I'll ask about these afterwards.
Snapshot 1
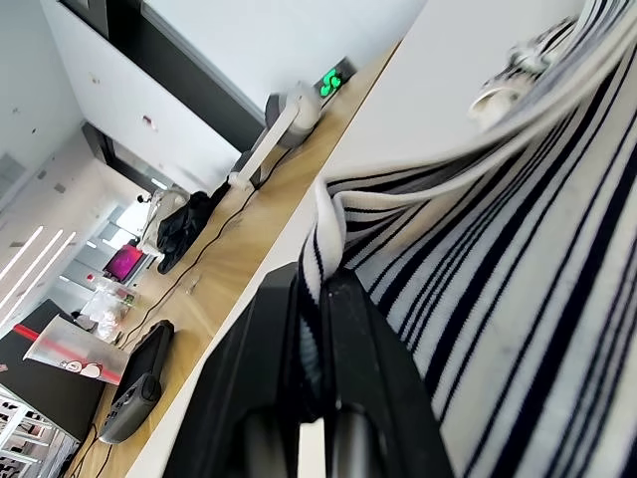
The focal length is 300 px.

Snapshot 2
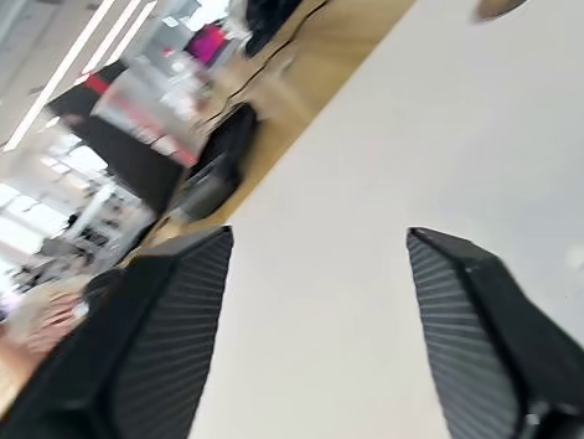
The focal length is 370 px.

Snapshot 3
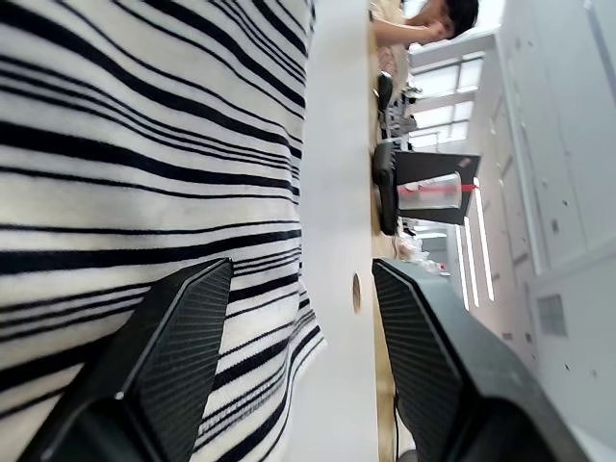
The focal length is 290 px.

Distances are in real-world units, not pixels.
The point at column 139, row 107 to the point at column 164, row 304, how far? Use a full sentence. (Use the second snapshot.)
The segment joining the point at column 139, row 107 and the point at column 164, row 304 has a length of 592 millimetres.

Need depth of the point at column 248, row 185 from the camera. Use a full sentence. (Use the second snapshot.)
From where the picture was taken, the point at column 248, row 185 is about 430 millimetres away.

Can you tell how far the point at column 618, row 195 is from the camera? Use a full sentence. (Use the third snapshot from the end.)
The distance from the camera to the point at column 618, row 195 comes out to 134 millimetres.

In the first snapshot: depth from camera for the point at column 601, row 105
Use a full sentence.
In camera coordinates, the point at column 601, row 105 has a depth of 164 millimetres.

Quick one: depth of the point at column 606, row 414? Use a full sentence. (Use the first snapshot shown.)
The range from the camera to the point at column 606, row 414 is 98 millimetres.

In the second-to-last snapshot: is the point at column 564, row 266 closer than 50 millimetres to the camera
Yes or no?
no

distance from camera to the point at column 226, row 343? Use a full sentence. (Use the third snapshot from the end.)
In camera coordinates, the point at column 226, row 343 has a depth of 65 millimetres.

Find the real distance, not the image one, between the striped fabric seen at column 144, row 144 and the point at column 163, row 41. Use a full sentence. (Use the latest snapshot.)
The striped fabric seen at column 144, row 144 and the point at column 163, row 41 sit about 35 millimetres from each other.

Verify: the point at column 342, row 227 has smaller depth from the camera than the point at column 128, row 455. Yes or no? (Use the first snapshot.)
yes

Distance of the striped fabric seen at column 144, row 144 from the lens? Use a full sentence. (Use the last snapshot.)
From where the picture was taken, the striped fabric seen at column 144, row 144 is about 86 millimetres away.

